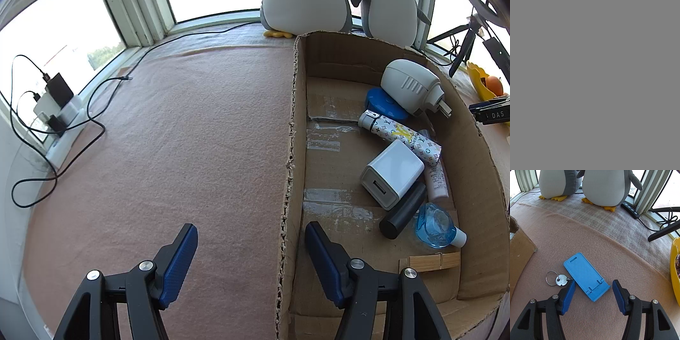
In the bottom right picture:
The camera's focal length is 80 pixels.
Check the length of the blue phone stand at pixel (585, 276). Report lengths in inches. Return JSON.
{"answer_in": 3.0}

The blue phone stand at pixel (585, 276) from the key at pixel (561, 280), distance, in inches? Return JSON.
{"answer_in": 1.5}

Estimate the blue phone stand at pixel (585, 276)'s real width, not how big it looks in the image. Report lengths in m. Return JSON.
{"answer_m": 0.035}

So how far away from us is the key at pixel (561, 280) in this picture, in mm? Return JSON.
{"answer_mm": 119}

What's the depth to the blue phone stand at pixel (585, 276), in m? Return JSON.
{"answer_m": 0.120}

